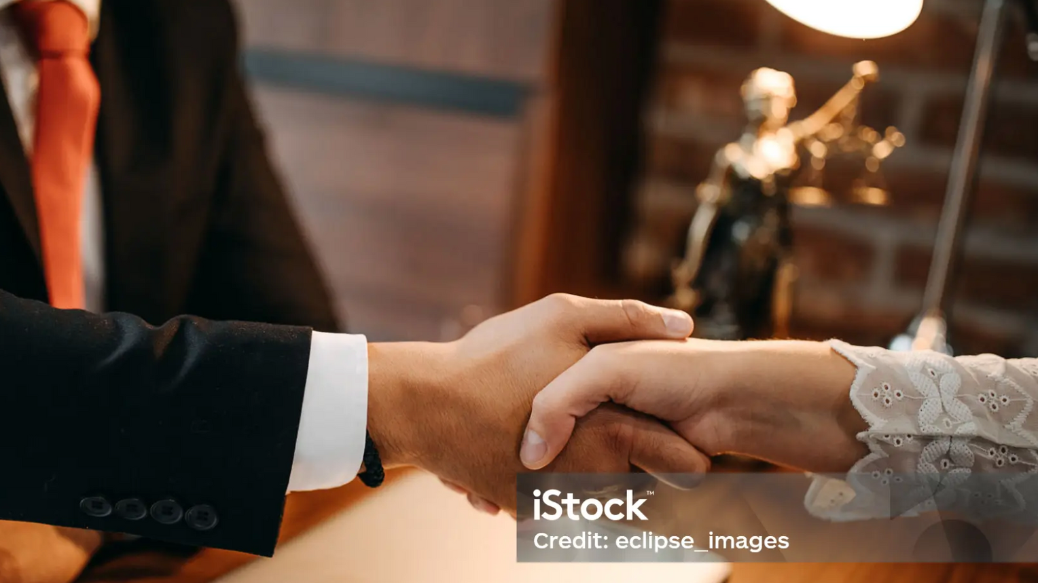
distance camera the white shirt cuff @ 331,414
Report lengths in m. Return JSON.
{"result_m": 0.94}
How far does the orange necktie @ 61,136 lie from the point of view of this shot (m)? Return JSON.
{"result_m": 1.22}
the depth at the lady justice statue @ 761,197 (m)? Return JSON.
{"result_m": 1.34}
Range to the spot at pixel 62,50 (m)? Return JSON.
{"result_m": 1.22}
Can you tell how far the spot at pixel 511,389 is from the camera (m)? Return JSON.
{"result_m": 0.99}
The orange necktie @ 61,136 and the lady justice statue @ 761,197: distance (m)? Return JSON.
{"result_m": 0.60}
